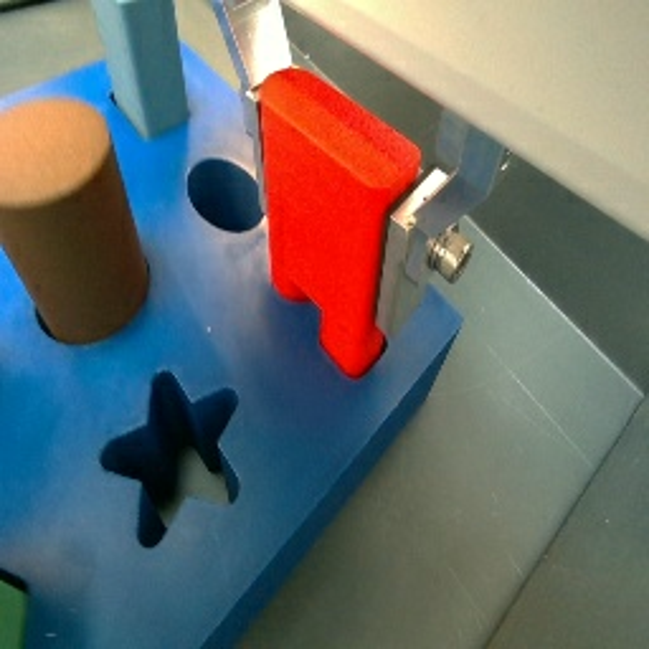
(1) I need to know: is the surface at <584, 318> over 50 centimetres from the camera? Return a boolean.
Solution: False
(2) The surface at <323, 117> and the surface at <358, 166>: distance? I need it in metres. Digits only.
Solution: 0.019
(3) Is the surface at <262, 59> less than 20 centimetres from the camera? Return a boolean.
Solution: True
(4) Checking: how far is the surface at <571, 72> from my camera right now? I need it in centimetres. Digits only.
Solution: 6.1
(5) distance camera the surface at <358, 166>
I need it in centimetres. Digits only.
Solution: 10.5
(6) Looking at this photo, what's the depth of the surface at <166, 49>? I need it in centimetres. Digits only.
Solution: 18.3
